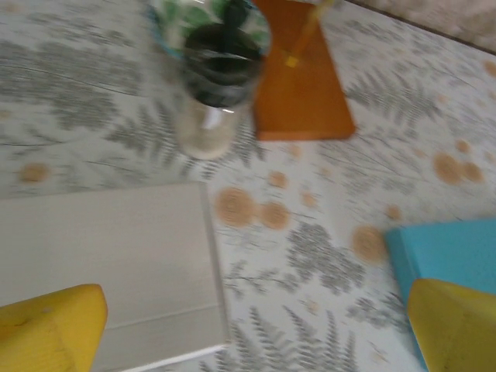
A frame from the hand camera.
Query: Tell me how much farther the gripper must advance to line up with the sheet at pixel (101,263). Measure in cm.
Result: 10 centimeters
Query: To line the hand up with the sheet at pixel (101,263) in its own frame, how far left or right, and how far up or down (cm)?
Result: Left 11 centimeters; down 7 centimeters
